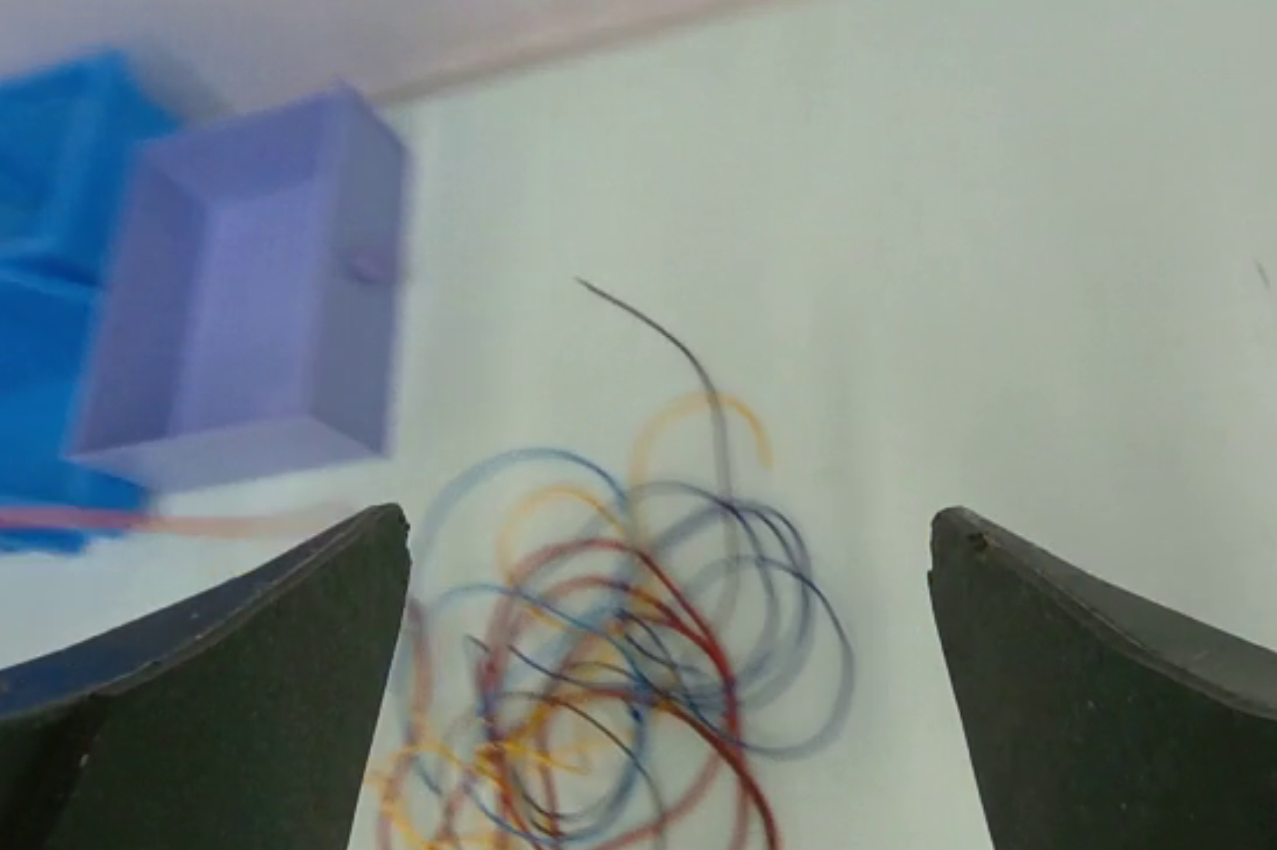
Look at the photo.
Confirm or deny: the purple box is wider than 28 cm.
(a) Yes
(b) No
b

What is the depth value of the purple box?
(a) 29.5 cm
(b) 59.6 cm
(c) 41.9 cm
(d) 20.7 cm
b

